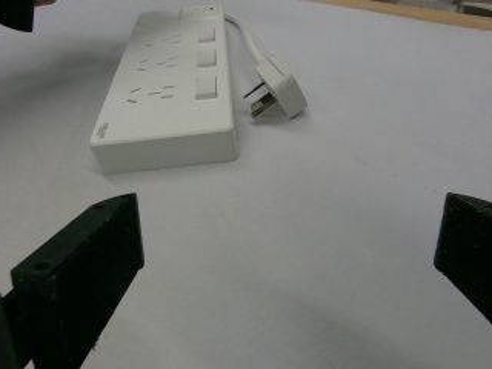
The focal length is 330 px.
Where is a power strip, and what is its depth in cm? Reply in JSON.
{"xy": [163, 126], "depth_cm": 19.8}
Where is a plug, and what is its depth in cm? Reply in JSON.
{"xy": [283, 94], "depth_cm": 21.6}
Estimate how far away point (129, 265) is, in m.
0.087
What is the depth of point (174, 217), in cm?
18.0
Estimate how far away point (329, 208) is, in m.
0.178
